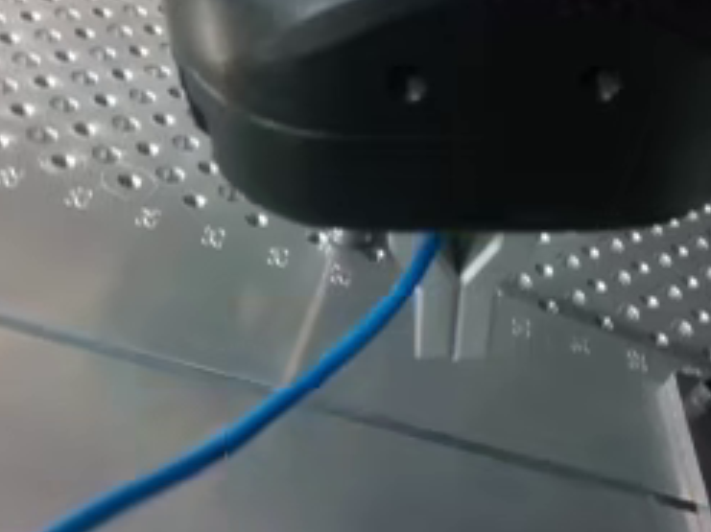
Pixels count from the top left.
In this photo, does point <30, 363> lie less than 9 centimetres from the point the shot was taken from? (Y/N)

N

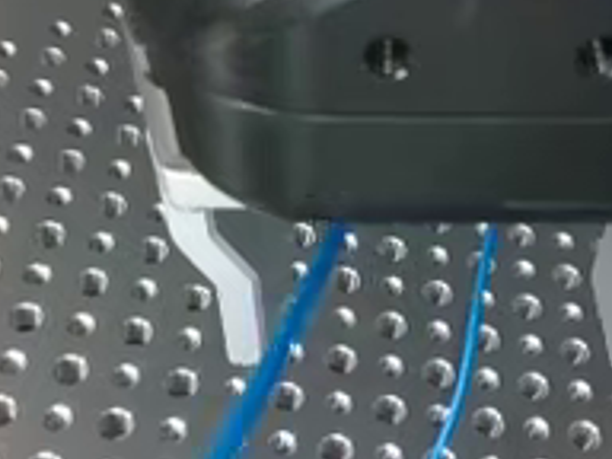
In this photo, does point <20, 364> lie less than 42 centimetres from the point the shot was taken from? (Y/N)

Y

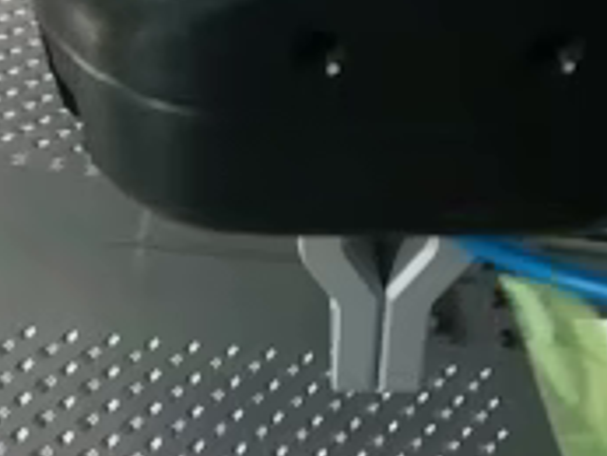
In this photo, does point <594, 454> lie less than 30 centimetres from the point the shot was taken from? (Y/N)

N

